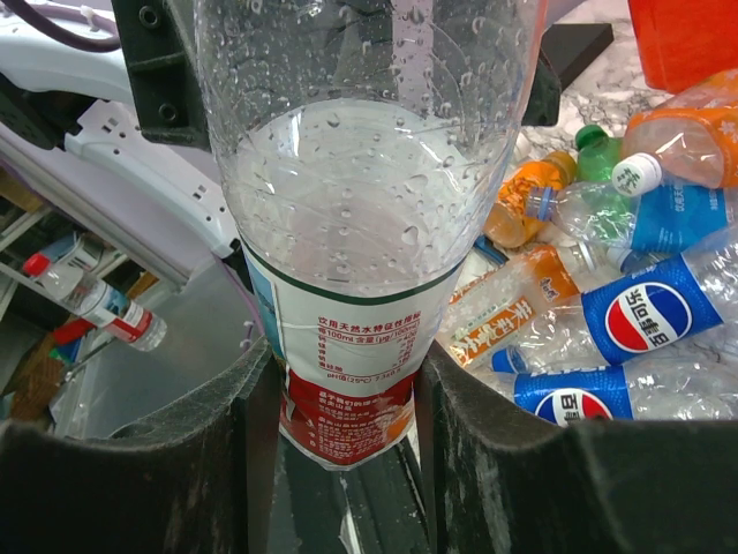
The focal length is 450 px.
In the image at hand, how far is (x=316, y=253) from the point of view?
85 millimetres

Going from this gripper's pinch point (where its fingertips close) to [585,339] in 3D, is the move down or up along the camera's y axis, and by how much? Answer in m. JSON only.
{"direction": "down", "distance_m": 0.026}

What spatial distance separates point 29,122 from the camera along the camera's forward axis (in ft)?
1.35

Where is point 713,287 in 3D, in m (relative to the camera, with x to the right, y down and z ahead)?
(0.220, 0.005, 0.288)

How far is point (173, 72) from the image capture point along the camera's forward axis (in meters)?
0.15

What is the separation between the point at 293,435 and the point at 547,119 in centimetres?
12.0

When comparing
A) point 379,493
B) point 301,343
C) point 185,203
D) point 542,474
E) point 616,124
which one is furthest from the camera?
point 616,124

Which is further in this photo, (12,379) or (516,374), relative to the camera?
(12,379)

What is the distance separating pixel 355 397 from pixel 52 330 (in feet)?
9.97

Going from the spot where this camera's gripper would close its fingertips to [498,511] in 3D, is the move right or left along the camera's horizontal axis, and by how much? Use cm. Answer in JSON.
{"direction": "right", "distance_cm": 1.7}

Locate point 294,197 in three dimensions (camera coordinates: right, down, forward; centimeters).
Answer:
(-1.4, -1.5, 8.0)

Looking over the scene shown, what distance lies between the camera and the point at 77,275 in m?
0.68

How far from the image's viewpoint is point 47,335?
8.010ft

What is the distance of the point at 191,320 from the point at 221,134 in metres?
0.74

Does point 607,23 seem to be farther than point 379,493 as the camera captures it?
Yes

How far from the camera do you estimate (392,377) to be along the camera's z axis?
113 mm

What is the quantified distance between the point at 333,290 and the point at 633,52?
0.68 meters

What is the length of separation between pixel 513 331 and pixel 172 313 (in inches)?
25.15

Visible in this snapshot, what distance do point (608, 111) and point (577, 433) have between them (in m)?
0.62

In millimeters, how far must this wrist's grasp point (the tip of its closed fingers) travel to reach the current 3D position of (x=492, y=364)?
281

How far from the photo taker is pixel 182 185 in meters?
0.49

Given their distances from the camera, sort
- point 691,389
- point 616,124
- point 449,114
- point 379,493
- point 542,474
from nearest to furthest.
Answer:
point 542,474
point 449,114
point 691,389
point 379,493
point 616,124

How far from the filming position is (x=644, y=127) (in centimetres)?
36.8

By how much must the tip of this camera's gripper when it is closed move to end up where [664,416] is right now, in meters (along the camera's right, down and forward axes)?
(0.196, 0.069, 0.142)

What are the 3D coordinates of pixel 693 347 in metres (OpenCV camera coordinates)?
(0.223, 0.047, 0.310)

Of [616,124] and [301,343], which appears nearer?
[301,343]

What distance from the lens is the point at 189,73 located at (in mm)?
150
